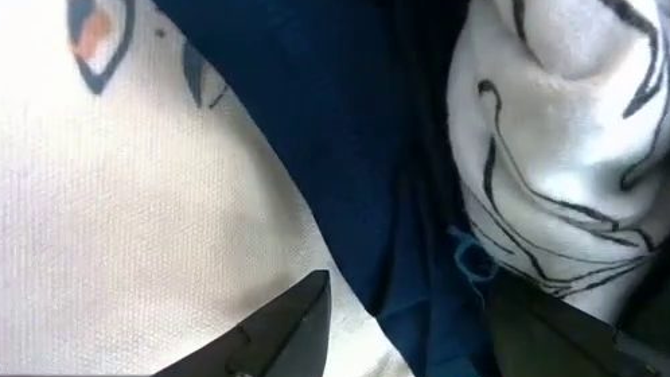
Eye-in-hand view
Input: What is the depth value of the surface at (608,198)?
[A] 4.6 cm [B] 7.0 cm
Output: [B]
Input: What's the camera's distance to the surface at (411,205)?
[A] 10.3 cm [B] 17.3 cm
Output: [A]
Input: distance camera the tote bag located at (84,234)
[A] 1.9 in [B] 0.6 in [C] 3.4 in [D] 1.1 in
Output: [C]
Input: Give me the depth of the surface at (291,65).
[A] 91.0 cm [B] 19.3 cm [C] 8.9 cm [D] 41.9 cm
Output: [C]
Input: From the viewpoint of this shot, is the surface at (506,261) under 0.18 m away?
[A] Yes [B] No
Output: [A]
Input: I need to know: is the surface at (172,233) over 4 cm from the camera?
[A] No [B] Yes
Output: [B]
